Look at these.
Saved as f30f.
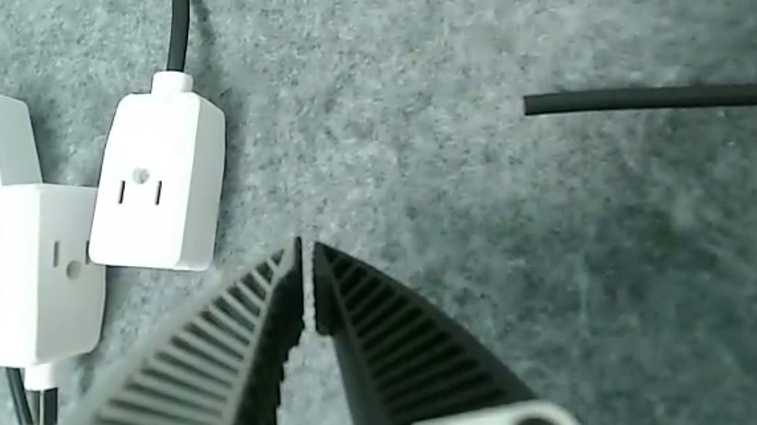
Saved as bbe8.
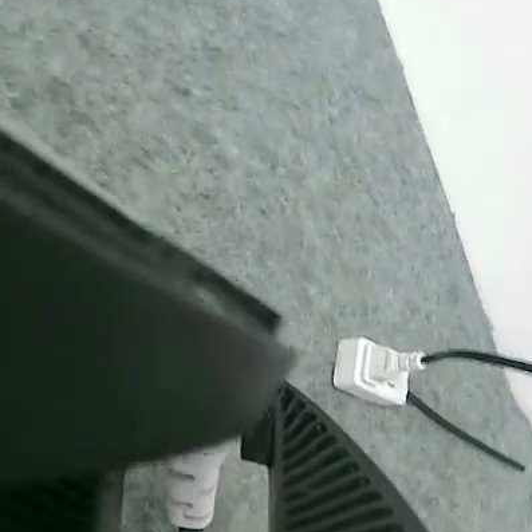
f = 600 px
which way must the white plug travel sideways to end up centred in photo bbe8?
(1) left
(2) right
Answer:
1
